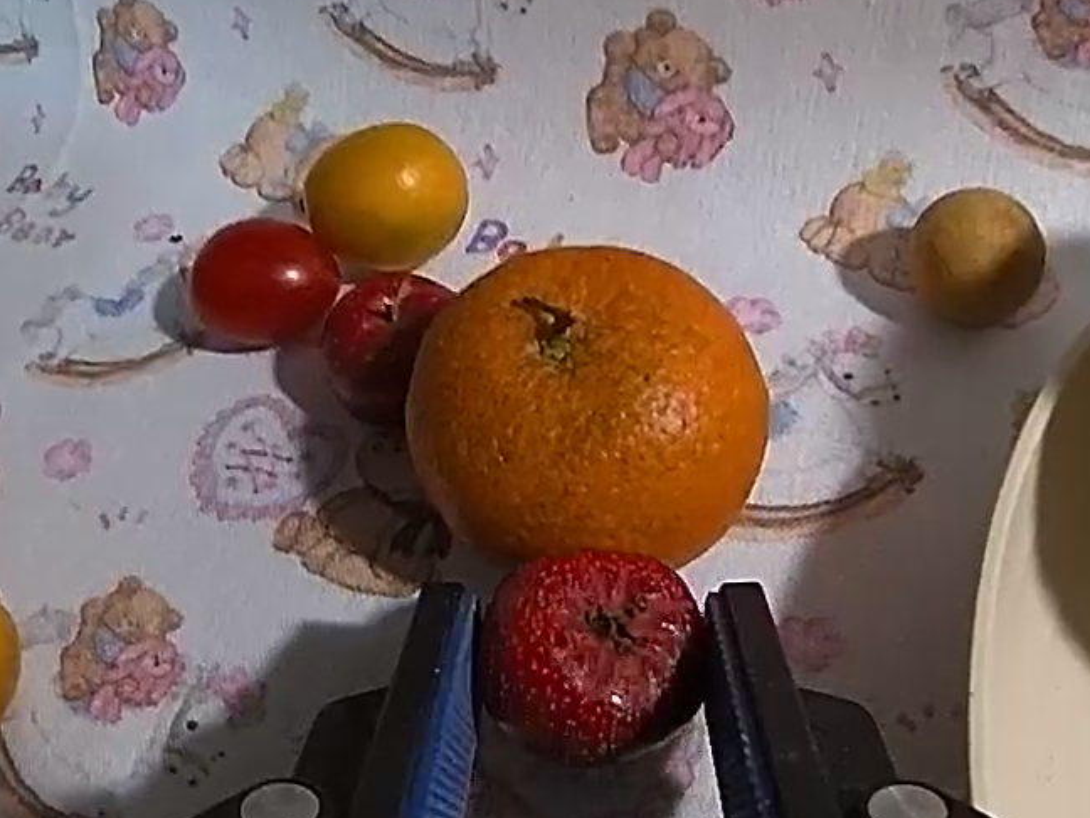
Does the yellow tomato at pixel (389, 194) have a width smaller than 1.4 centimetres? No
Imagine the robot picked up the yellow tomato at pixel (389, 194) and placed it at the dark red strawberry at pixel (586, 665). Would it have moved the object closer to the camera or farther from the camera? Closer
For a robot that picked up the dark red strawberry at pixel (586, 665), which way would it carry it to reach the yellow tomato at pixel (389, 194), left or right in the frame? Left
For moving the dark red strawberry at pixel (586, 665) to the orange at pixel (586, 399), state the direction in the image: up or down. Up
